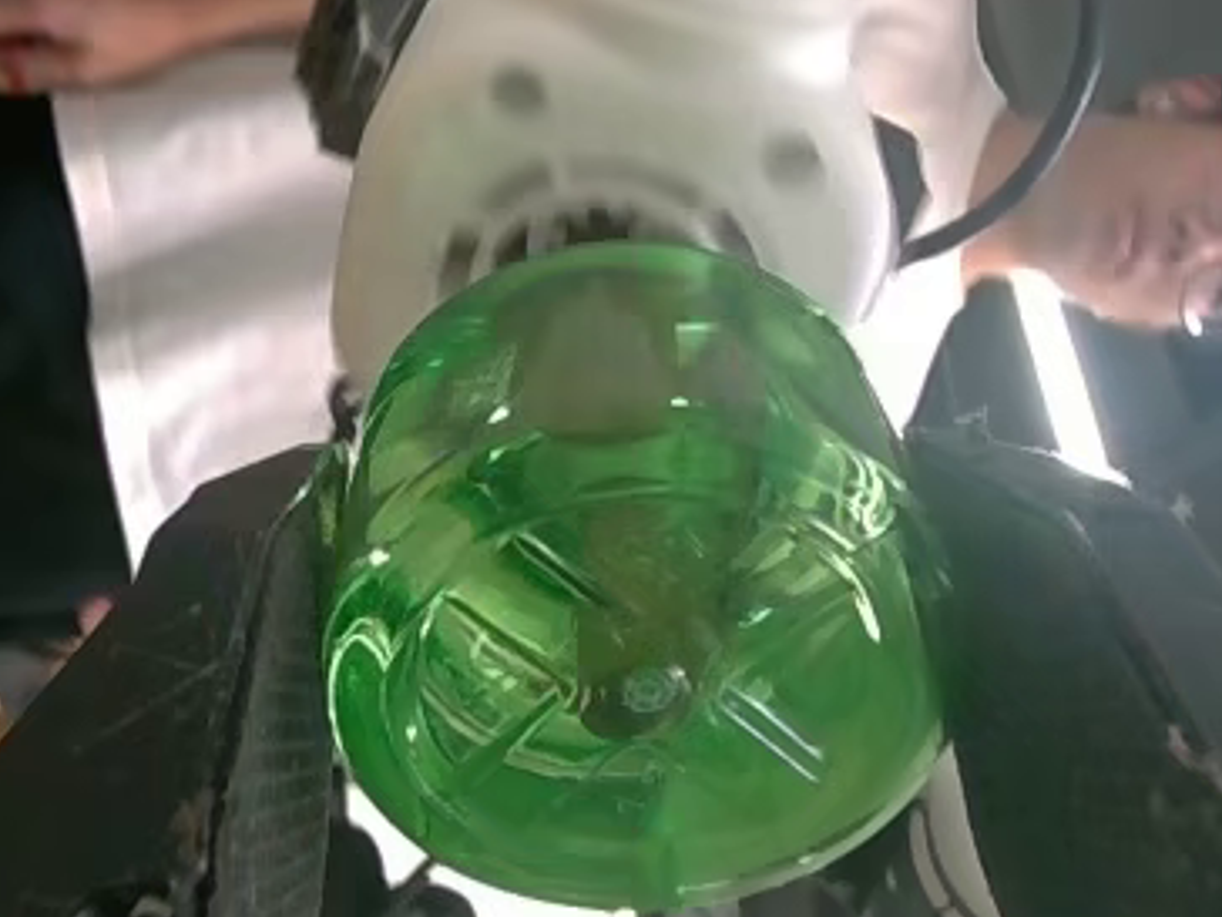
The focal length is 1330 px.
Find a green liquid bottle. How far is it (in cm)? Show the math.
Pixel: (626, 653)
Edges: (612, 243), (642, 907)
Span in pixels = √((642 - 612)² + (907 - 243)²) = 665 px
Physical span ≈ 4.9 cm
Distance = focal length · physical span / span in pixels = 1330 · 4.9 / 665 = 9.8 cm
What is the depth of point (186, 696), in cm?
6.9
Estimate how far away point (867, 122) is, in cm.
12.6
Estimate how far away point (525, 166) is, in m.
0.124
